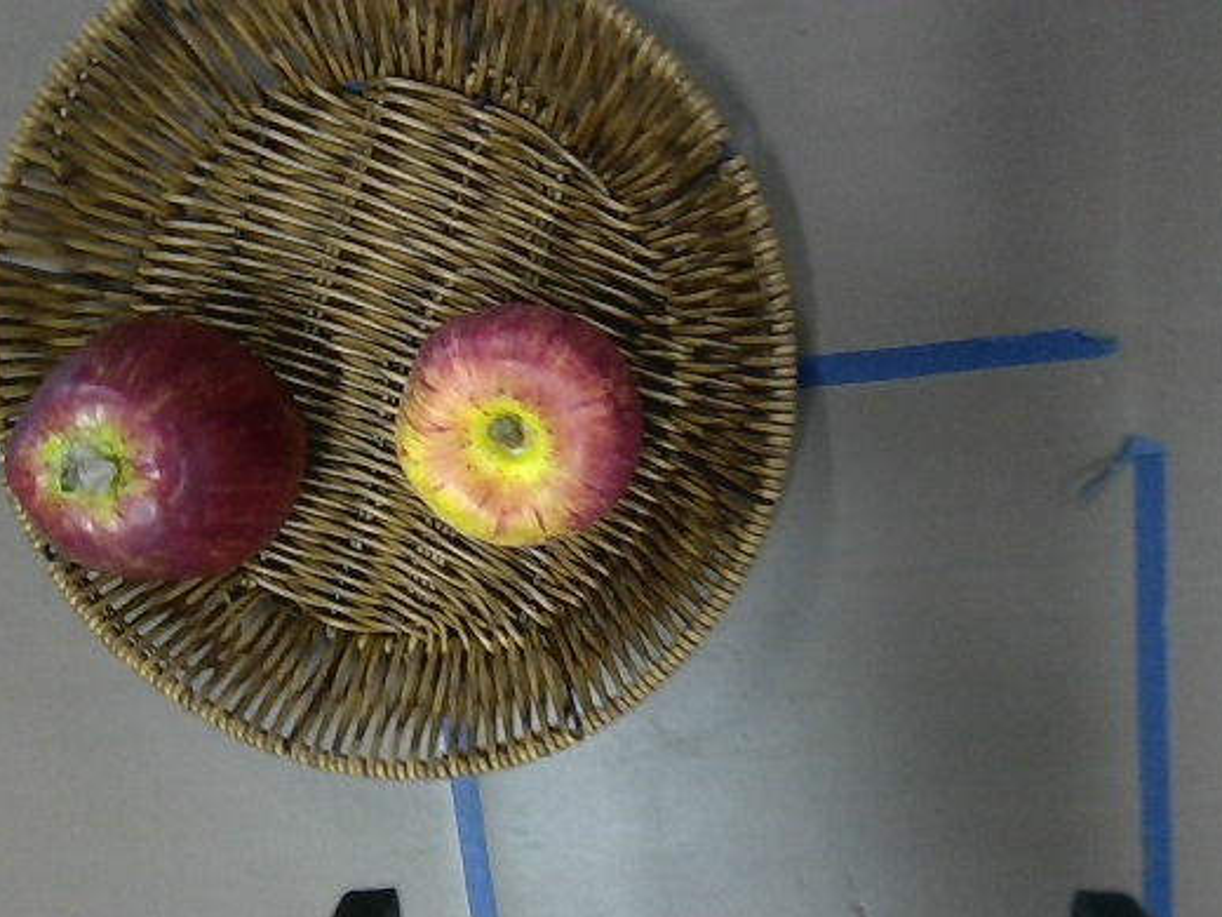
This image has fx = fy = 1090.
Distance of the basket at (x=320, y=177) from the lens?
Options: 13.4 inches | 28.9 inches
13.4 inches
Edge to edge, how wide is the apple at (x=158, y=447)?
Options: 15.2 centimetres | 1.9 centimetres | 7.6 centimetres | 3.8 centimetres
7.6 centimetres
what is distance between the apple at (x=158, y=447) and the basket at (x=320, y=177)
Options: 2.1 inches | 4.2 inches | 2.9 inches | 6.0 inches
4.2 inches
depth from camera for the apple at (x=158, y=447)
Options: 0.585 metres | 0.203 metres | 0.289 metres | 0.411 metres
0.289 metres
